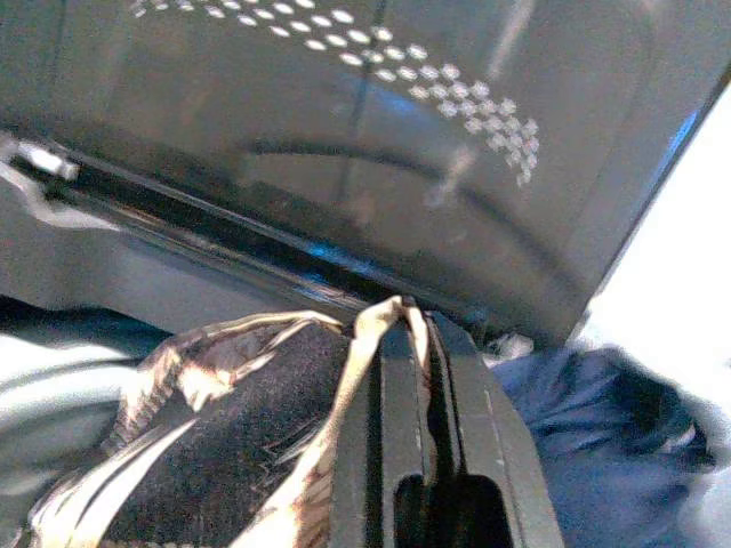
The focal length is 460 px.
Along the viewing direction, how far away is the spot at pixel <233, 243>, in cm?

Around 32.0 centimeters.

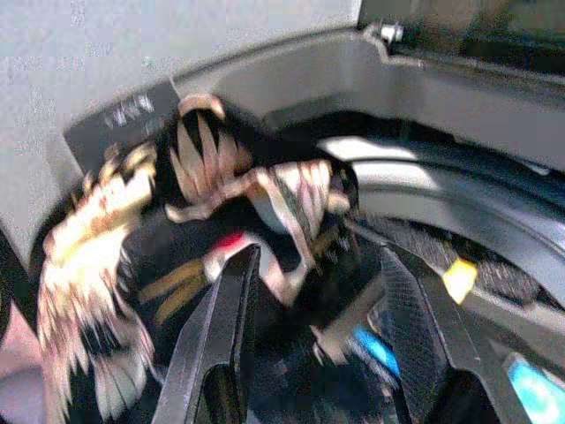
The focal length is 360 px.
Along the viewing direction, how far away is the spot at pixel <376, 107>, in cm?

Around 45.0 centimeters.

